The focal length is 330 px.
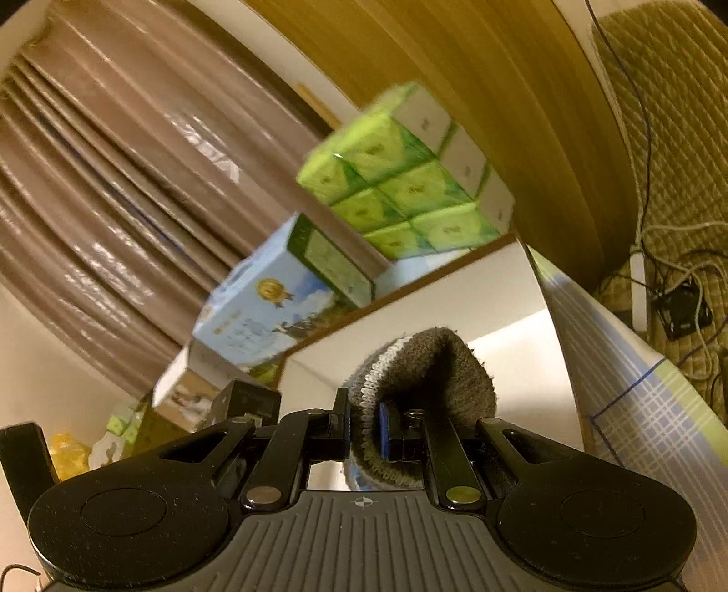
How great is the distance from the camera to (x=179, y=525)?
0.143 feet

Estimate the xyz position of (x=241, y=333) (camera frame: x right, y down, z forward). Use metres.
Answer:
(-0.210, 0.029, 0.569)

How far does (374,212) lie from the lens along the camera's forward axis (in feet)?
1.77

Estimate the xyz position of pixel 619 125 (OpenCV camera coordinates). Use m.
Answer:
(0.589, -0.436, 0.522)

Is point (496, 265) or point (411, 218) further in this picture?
point (411, 218)

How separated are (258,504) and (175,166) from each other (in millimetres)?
1475

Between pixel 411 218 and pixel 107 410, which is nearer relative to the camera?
pixel 411 218

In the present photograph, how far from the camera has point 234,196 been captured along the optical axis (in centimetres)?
127.3

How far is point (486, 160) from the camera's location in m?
0.44

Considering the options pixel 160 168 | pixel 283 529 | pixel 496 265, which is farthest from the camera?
pixel 160 168

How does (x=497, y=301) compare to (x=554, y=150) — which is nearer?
(x=497, y=301)

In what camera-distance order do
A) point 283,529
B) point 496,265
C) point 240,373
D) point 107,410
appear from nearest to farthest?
1. point 283,529
2. point 496,265
3. point 240,373
4. point 107,410

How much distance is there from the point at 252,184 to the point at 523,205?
1.01 m

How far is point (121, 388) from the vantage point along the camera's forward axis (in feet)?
5.36

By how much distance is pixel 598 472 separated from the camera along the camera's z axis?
55 millimetres

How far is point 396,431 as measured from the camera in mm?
90

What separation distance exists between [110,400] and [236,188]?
5.009 ft

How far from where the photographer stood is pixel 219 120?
3.598 ft

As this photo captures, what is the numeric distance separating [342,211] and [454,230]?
203 mm

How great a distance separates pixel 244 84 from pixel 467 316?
122.9 cm

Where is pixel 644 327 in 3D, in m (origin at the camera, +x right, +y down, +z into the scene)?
(0.488, 0.020, 0.442)

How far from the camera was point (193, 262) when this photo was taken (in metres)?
1.34

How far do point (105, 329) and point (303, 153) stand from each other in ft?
4.60
